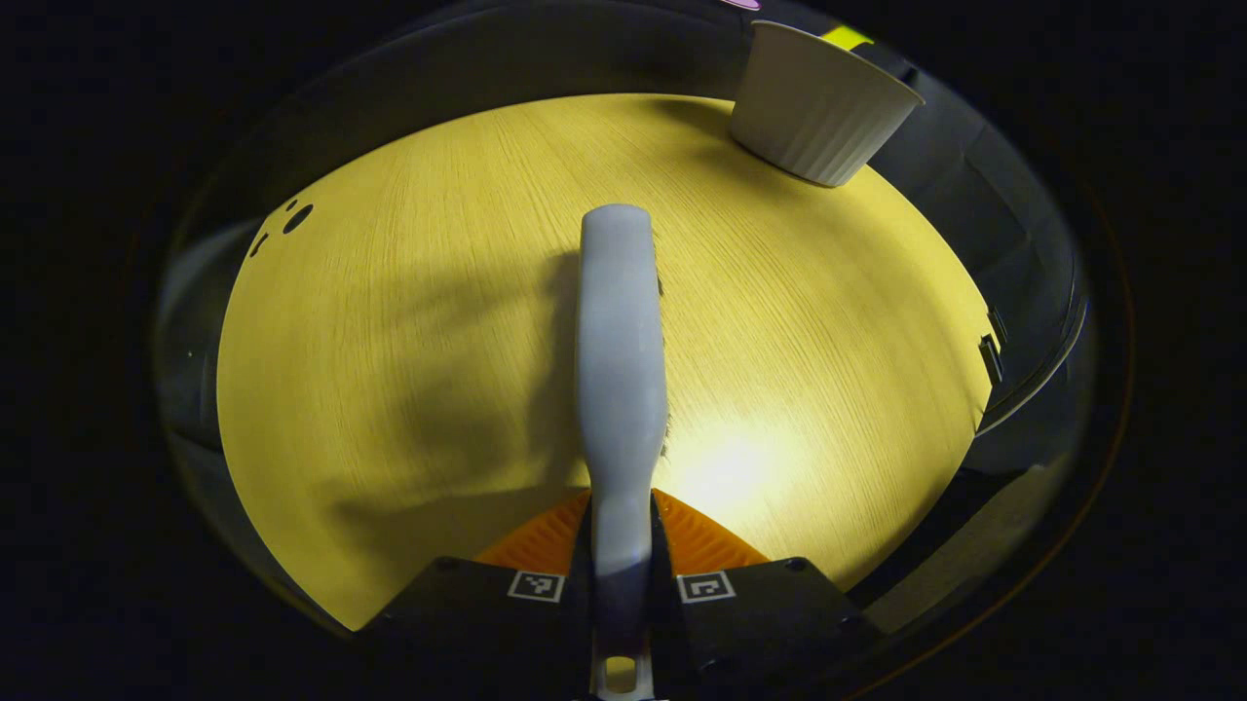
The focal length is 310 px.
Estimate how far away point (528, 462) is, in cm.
14.0
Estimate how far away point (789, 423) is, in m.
0.156
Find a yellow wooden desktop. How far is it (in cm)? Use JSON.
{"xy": [390, 340], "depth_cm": 15.0}
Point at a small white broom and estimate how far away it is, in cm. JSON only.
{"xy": [618, 351], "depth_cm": 11.9}
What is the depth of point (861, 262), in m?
0.212
